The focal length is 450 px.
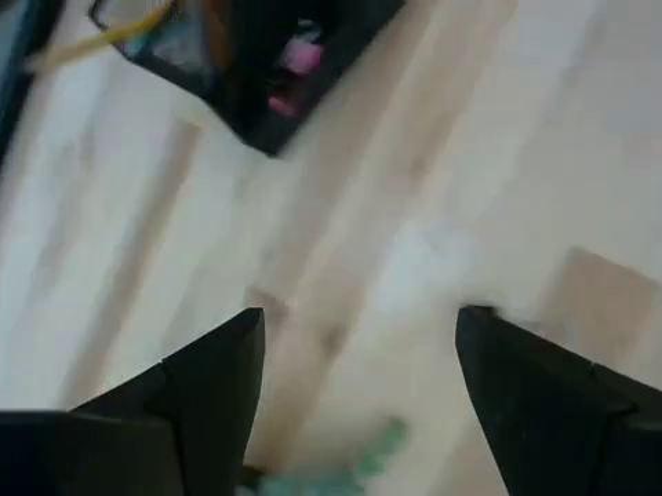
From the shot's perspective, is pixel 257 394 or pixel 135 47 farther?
pixel 135 47

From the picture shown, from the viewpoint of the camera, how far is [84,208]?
39.4 cm

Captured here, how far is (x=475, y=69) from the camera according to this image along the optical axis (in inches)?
10.43

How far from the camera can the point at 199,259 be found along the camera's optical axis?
34.0 centimetres

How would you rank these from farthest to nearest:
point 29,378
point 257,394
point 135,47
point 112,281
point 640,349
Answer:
1. point 29,378
2. point 112,281
3. point 135,47
4. point 640,349
5. point 257,394

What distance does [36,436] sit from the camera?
0.111 feet

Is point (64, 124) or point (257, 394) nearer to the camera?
point (257, 394)

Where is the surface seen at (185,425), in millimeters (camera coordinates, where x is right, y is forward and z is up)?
(-20, 59, -24)

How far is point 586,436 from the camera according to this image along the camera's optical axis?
63 mm

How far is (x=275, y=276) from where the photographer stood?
312 mm

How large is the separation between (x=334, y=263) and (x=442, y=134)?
0.344 feet

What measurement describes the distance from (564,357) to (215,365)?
0.197 feet

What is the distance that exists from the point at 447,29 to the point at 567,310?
0.179m

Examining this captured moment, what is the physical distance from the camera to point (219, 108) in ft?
0.984

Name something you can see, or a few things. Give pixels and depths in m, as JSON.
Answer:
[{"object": "plant", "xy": [359, 463], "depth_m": 0.279}, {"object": "organizer", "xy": [279, 69], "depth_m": 0.307}]

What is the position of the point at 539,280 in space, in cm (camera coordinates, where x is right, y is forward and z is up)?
(11.4, 24.5, -1.8)

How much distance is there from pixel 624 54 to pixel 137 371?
39.2 cm

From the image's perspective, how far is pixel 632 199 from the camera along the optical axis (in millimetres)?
230
